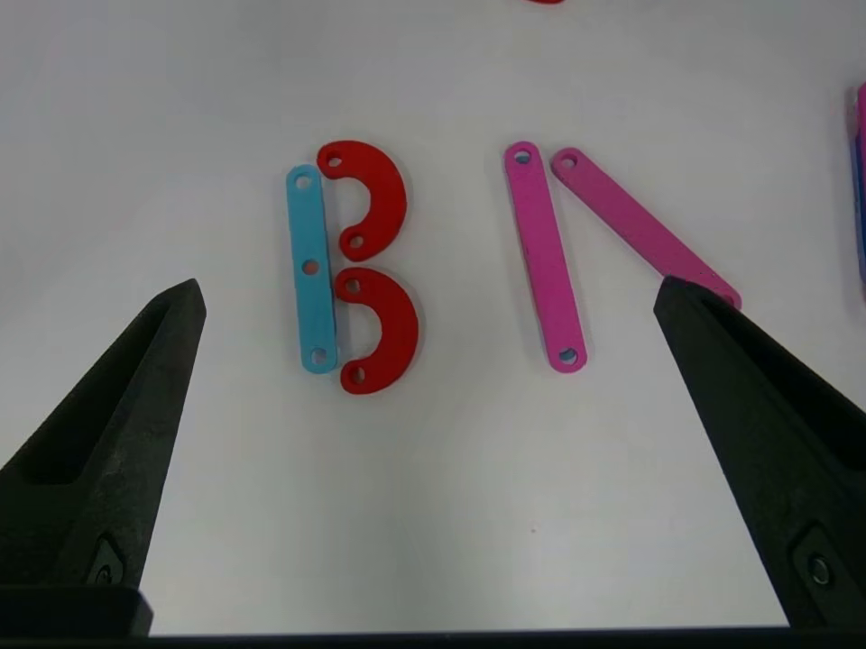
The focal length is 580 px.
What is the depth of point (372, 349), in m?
0.33
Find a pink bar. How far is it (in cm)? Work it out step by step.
Location: (551, 287)
Endpoints: (517, 142), (571, 371)
Size in the image = sqrt((571 - 517)^2 + (371 - 142)^2) = 235 px
Actual size ≈ 13.2 cm
Depth = focal length * actual size / size in the image = 580 * 13.2 / 235 = 32.6 cm
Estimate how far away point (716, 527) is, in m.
0.30
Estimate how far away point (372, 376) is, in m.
0.32
